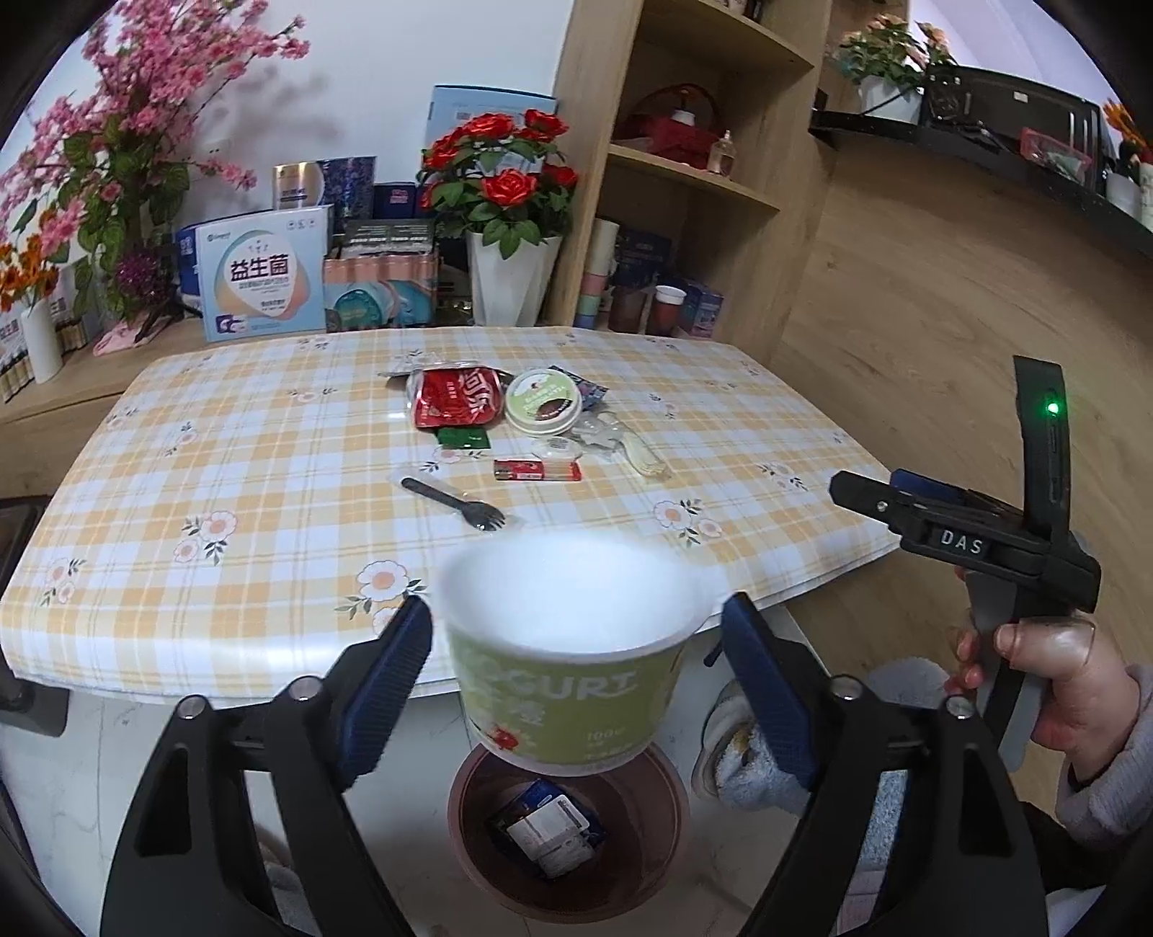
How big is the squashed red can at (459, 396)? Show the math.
Actual size ~ 9.4 cm
Edge pixels: (413, 400), (502, 394)
Size in pixels = sqrt((502 - 413)**2 + (400 - 394)**2) = 89 px
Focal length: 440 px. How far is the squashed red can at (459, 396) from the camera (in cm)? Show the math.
Distance from the camera = focal length * actual size / size in pixels = 440 * 9.4 / 89 = 46.5 cm
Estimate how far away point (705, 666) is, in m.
0.840
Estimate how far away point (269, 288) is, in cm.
61.4
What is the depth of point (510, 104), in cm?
68.9
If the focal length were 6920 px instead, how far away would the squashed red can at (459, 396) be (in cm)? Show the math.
Distance from the camera = focal length * actual size / size in pixels = 6920 * 9.4 / 89 = 730.9 cm
